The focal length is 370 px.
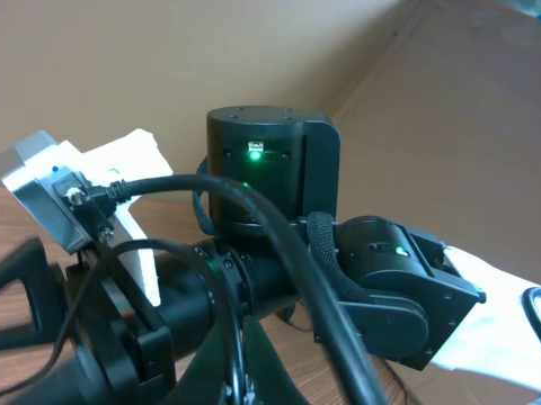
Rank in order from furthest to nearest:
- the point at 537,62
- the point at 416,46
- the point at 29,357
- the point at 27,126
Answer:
the point at 416,46 > the point at 537,62 > the point at 27,126 > the point at 29,357

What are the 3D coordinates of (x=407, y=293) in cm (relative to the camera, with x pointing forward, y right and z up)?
(19.2, 6.9, -4.6)

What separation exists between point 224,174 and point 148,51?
0.52 m

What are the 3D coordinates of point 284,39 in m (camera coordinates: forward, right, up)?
(0.776, 0.028, 0.345)

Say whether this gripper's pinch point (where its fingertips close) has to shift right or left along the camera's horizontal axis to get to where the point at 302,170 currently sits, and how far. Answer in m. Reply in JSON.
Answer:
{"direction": "right", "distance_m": 0.024}

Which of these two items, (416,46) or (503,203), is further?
(416,46)

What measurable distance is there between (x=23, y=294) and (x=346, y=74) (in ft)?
2.91

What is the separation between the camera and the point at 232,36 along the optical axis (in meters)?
0.69

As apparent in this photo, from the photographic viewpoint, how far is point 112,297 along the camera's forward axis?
0.14 metres

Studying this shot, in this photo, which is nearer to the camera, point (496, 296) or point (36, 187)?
point (36, 187)

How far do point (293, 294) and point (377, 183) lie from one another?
2.806 feet

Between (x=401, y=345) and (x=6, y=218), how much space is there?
2.007 feet

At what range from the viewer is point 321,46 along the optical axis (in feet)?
2.82

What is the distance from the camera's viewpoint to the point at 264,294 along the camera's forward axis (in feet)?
0.65

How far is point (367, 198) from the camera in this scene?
102.8 centimetres

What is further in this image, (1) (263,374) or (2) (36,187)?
(2) (36,187)

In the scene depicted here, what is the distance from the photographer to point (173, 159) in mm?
831

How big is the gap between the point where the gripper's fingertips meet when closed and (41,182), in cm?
8.3

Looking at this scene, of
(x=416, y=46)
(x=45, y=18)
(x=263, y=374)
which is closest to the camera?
(x=263, y=374)

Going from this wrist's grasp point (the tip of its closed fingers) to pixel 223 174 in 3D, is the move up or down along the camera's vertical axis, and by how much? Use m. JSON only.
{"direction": "up", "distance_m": 0.048}

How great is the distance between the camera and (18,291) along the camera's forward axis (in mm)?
476

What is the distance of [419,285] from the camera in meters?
0.19

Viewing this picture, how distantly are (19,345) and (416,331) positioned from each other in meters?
0.21

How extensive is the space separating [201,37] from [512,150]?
71.2cm

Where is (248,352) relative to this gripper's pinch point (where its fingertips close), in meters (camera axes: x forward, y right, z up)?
(-0.024, 0.004, 0.005)

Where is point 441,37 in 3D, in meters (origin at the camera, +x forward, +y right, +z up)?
(0.941, 0.423, 0.412)

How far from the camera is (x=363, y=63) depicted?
3.307ft
